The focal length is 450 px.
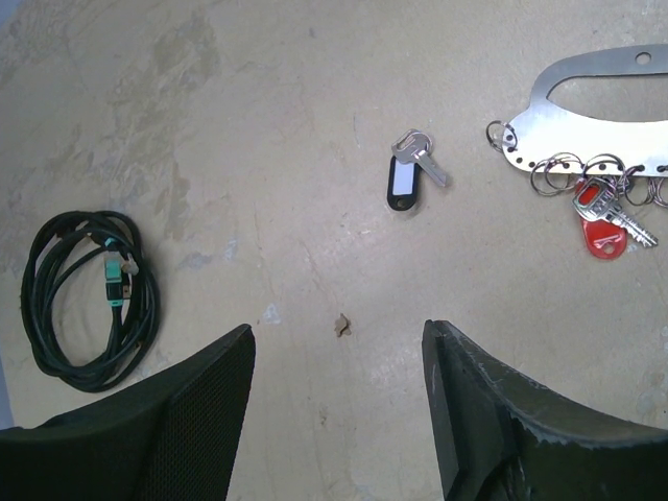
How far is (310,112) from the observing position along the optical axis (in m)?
0.367

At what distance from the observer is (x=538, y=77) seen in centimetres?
28.5

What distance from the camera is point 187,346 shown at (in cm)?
39.6

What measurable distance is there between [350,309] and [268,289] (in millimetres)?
74

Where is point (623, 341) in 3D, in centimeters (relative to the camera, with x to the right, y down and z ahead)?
(16.8, 5.3, 24.5)

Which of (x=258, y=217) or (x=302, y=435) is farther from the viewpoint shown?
(x=258, y=217)

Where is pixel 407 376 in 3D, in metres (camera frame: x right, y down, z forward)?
(0.051, 0.086, 0.303)

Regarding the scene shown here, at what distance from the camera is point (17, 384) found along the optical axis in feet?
1.639

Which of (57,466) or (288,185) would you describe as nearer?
(57,466)

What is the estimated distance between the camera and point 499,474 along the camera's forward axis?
8.0 centimetres

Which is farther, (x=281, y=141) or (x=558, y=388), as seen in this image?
(x=281, y=141)

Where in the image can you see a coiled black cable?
(87, 297)

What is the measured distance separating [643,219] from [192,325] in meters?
0.347

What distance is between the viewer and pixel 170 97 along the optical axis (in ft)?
1.461

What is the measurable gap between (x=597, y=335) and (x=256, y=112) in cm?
31.3

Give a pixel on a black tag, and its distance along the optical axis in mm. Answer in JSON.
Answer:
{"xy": [407, 177], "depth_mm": 313}

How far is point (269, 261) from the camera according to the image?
0.367 m

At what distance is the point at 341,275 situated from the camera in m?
0.335

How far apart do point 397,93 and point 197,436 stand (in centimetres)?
29.2
